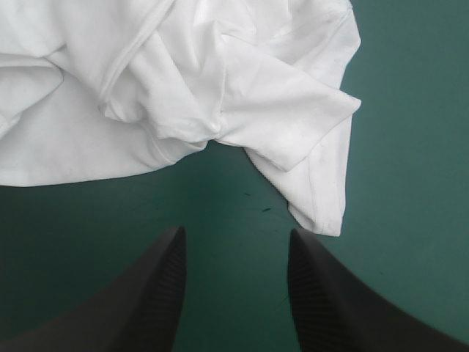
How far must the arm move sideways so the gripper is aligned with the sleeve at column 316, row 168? 59 mm right
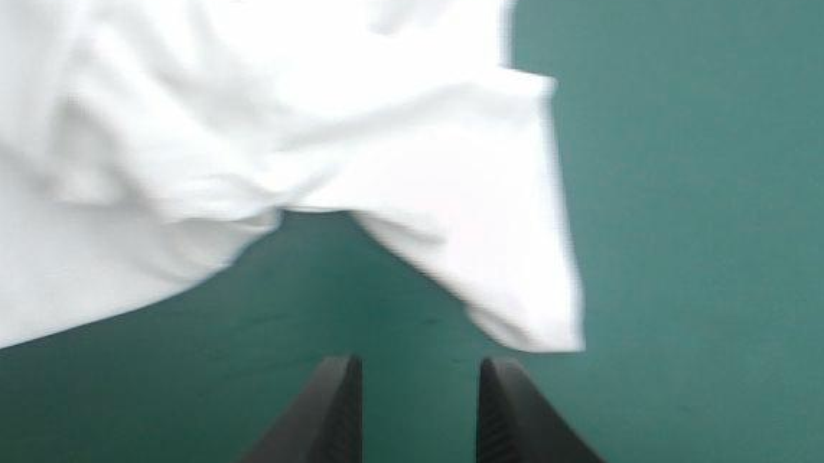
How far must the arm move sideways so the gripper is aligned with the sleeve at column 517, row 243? 37 mm right
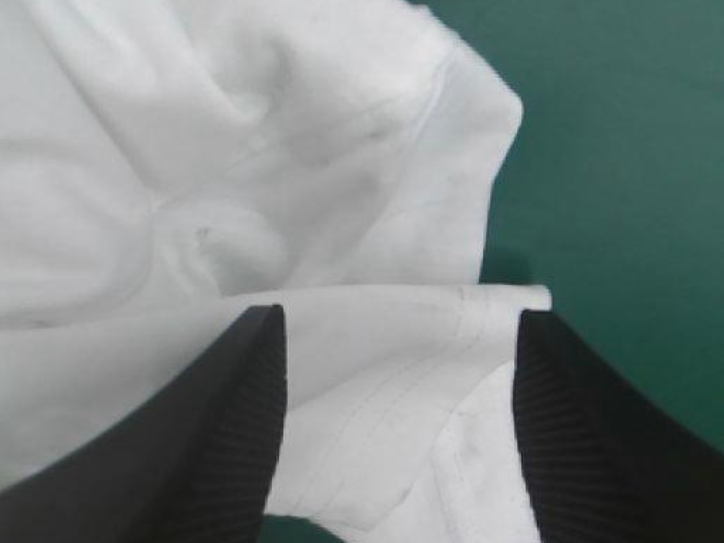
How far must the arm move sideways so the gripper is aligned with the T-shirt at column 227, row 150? 36 mm left
